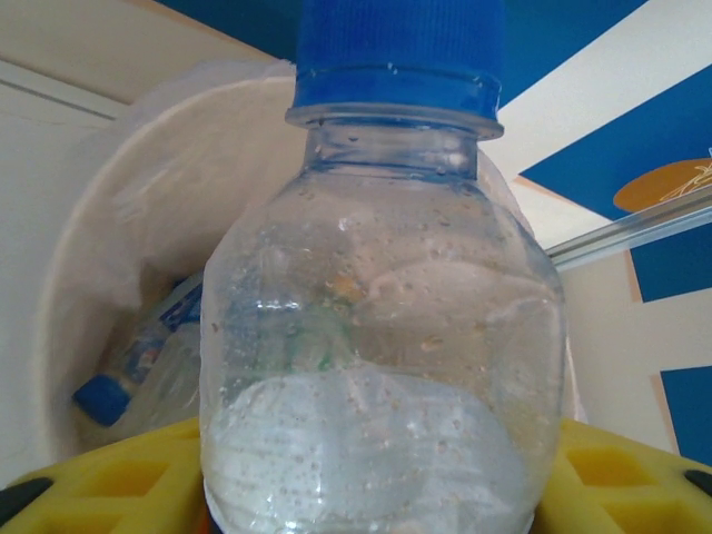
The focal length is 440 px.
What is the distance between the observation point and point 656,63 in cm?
43.6

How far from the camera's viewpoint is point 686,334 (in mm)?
656

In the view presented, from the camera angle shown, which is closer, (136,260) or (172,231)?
(136,260)

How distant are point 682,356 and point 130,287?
2.461 feet

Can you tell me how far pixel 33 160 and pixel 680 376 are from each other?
0.867 metres

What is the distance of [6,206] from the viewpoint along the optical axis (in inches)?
14.99

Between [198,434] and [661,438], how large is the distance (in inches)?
31.07

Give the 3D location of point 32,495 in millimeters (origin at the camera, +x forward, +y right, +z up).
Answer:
(60, -45, -32)

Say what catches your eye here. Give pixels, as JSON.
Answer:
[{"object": "pink-lined bin", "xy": [100, 245]}, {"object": "clear bottle", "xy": [378, 334]}]

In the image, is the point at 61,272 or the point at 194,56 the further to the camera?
the point at 194,56

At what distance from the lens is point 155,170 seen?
19.3 cm

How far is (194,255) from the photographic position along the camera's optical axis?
322 mm

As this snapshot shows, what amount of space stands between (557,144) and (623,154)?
96 mm

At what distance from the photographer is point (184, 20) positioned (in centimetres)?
39.4

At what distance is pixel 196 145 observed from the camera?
0.672 ft

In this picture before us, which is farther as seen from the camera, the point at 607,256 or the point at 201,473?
the point at 607,256

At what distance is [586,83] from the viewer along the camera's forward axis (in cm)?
46.1

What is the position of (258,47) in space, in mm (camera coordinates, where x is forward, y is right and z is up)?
(423, -95, 213)
